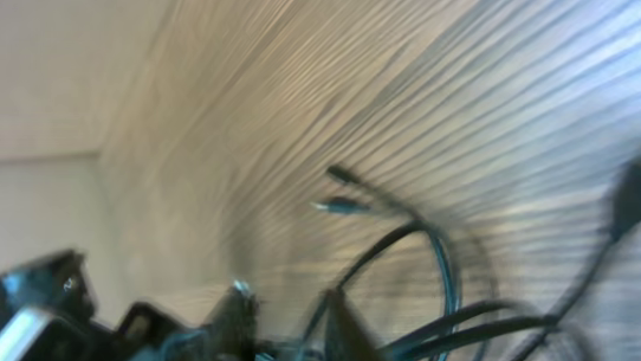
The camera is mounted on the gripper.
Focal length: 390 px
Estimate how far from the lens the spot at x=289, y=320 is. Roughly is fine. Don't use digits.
forty-one centimetres
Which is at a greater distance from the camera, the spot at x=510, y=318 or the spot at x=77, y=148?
the spot at x=77, y=148
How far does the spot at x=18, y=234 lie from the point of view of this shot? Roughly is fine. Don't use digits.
eighty-two centimetres
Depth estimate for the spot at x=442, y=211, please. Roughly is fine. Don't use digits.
twenty-six centimetres
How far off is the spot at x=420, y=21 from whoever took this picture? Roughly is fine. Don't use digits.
twenty-four centimetres
